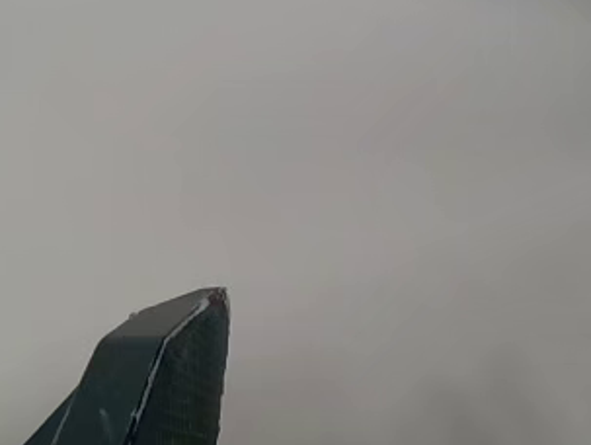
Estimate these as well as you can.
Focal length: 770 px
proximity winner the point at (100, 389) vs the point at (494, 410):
the point at (100, 389)
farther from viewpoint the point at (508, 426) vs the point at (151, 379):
the point at (508, 426)
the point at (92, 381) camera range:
7 centimeters
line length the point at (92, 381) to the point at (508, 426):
7 centimeters
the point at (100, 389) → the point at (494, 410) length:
7 centimeters
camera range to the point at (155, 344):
8 centimeters
